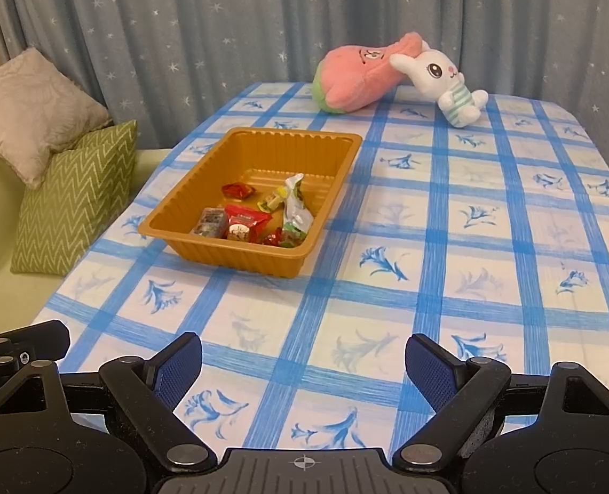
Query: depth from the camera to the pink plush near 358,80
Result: Estimated at 69.7 cm.
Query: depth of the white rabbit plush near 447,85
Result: Estimated at 65.0 cm.
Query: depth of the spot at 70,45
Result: Estimated at 108.3 cm.
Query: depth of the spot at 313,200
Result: Estimated at 56.8 cm.
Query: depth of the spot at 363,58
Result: Estimated at 71.2 cm.
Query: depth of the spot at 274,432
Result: Estimated at 31.6 cm.
